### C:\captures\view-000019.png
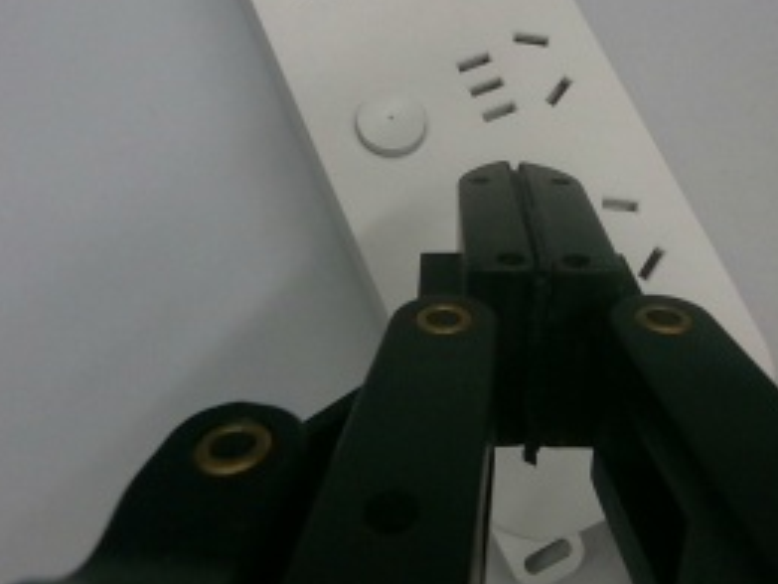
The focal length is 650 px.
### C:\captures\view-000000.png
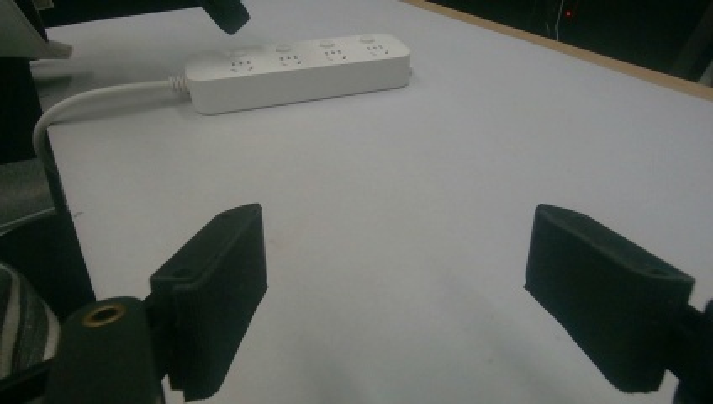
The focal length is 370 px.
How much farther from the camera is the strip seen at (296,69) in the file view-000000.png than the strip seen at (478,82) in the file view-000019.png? 7 inches
